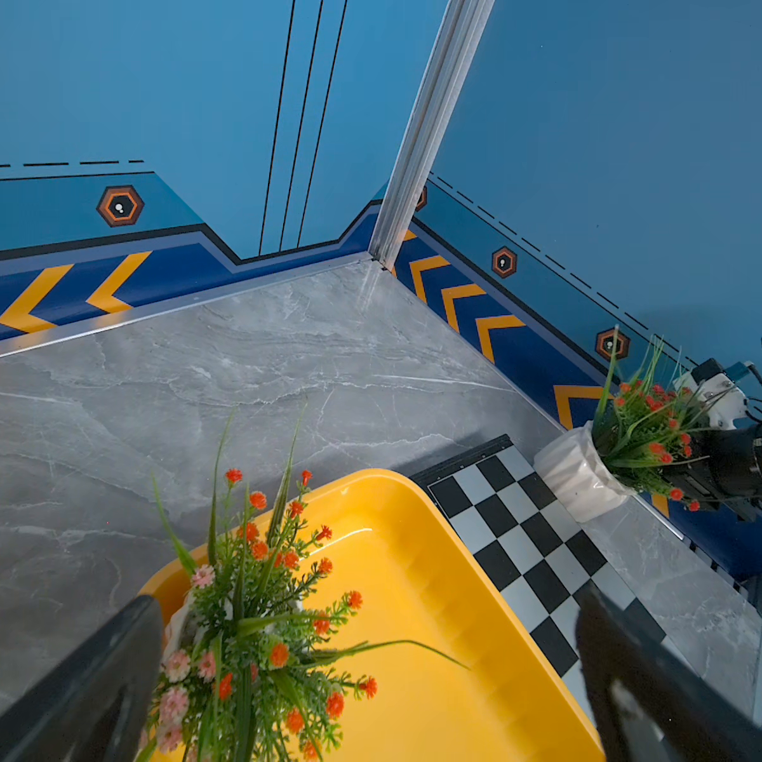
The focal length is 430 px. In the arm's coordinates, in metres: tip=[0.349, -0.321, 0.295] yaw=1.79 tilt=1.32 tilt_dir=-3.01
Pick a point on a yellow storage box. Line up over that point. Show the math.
Yellow storage box: pixel (435, 627)
Where the gripper would land: (274, 736)
Error right in the picture ≈ 0.148 m
Error up in the picture ≈ 0.099 m
Picture right, in the arm's axes = (cos(yaw), sin(yaw)) = (cos(1.79), sin(1.79)) = (-0.217, 0.976)
Picture up, in the arm's axes = (-sin(yaw), cos(yaw)) = (-0.976, -0.217)
Move = error right * picture right + error up * picture up = 0.148 * (-0.217, 0.976) + 0.099 * (-0.976, -0.217) = (-0.129, 0.123) m
Goal = tip + move = (0.349, -0.321) + (-0.129, 0.123) = (0.220, -0.198) m
Distance to move = sqrt((-0.129)^2 + 0.123^2) = 0.178 m
Already lined up (within 0.02 m)? 0.178 >= 0.02, so no
